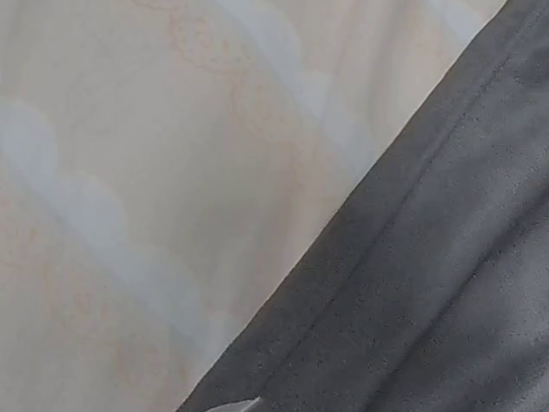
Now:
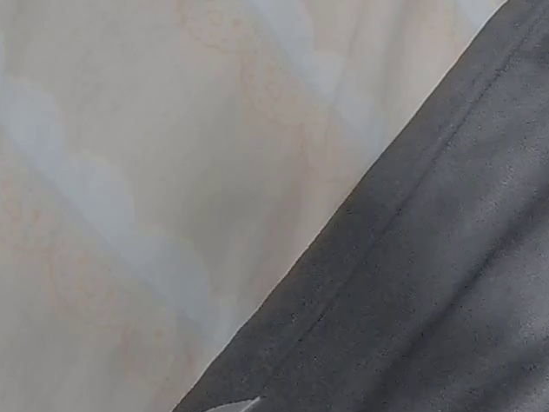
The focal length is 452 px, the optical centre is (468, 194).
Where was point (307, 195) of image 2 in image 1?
[296, 211]
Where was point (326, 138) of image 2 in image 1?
[314, 156]
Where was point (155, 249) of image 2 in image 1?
[148, 265]
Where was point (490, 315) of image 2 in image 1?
[475, 327]
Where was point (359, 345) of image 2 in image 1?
[347, 357]
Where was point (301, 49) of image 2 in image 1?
[290, 69]
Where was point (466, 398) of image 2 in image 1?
[453, 408]
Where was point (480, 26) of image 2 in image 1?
[467, 42]
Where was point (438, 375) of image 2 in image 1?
[424, 385]
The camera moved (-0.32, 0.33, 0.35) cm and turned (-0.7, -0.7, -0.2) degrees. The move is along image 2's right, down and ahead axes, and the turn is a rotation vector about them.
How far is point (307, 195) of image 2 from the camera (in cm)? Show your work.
In image 1: (296, 211)
Lens distortion: too large to triangulate
Depth ~ 12.9 cm
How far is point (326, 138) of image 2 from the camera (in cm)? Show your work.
In image 1: (314, 156)
Lens distortion: small
With the camera's turn undone = (314, 156) rotated by (0.7, 0.7, 0.2) degrees = (320, 150)
Parallax in y = 150 - 138 = 12 px
Pixels from centre = 150 - 194 = -44 px
Depth = (focal length * move down - pixels from centre * move ahead) / parallax = (452 * 0.33 - (-44) * 0.35) / 12 = (149.16 - (-15.4)) / 12 = 164.56 / 12 = 13.7 cm
